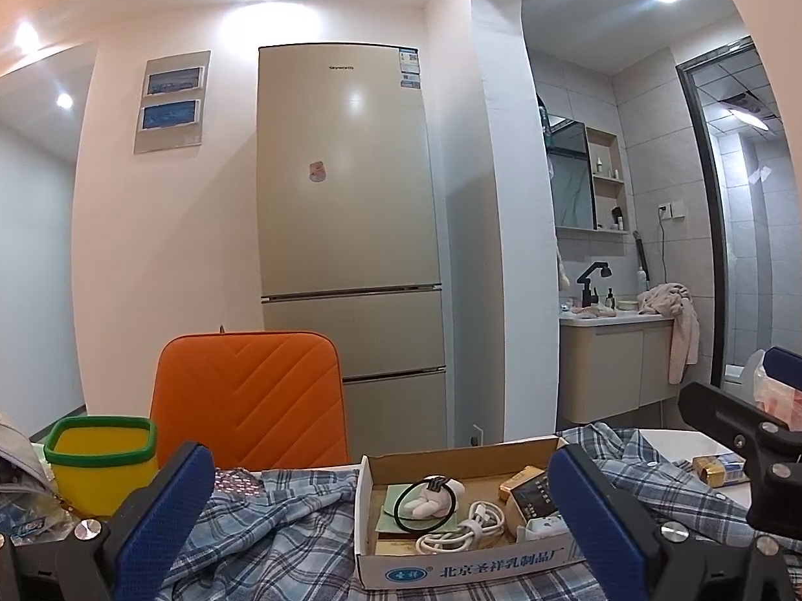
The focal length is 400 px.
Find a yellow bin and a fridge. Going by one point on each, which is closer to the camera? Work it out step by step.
Yellow bin: pixel (101, 457), depth ≈ 31.8 cm
Fridge: pixel (345, 191), depth ≈ 107.7 cm
Compare the depths: 31.8 < 107.7
Answer: yellow bin
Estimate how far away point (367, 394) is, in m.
1.130
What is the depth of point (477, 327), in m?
1.499
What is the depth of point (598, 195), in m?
1.808
